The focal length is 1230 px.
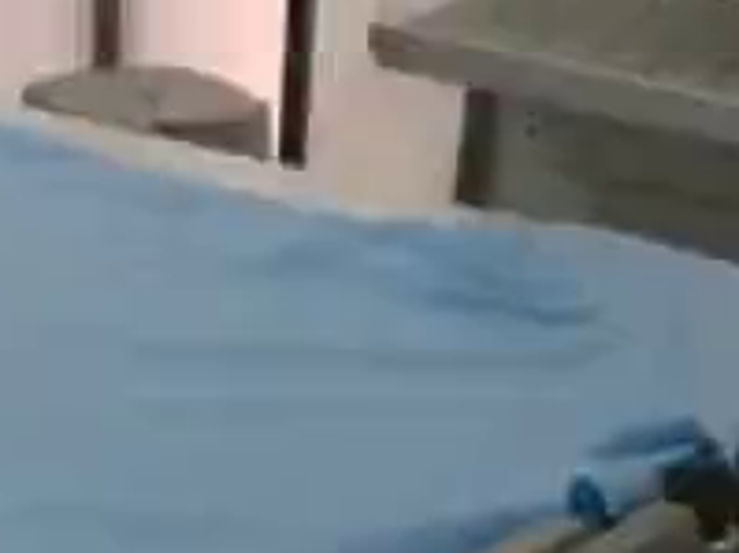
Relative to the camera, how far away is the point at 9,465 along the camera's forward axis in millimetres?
344

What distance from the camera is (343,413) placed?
0.374 metres

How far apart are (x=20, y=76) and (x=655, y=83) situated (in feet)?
4.437

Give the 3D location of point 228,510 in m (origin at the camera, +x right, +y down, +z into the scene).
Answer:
(-0.033, 0.058, 0.328)

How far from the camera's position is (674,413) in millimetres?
379

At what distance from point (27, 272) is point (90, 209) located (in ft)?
0.200

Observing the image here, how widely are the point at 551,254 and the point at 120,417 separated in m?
0.188

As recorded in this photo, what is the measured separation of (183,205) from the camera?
1.693ft

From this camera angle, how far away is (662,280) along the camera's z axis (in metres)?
0.473

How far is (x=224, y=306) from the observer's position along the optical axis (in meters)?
0.433

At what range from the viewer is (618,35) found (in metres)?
1.175

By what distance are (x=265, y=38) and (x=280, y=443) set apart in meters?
1.581

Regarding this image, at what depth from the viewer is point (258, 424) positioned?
366 mm

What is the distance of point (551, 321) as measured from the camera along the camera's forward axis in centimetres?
43.7

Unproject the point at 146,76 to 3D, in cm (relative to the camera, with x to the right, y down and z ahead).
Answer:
(-29.2, -27.7, 182.1)

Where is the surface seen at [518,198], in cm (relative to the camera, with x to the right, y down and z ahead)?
(17.9, -9.4, 149.6)

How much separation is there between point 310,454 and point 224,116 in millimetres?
1347

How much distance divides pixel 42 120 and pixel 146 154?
58 mm
